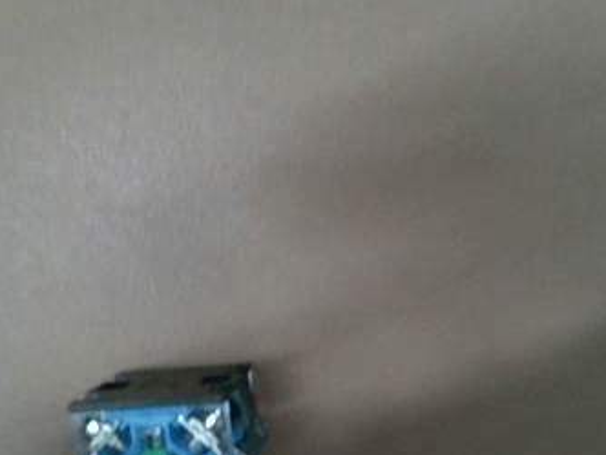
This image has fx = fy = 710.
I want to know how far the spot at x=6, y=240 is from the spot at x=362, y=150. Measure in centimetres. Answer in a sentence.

From the spot at x=6, y=240 to the spot at x=362, y=150 it is 8.6 cm.

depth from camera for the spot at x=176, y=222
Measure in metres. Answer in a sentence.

Looking through the camera, the spot at x=176, y=222 is about 0.158 m away.

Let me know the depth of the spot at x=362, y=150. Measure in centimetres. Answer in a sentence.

The spot at x=362, y=150 sits 15.2 cm from the camera.

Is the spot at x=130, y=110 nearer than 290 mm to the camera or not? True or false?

True.

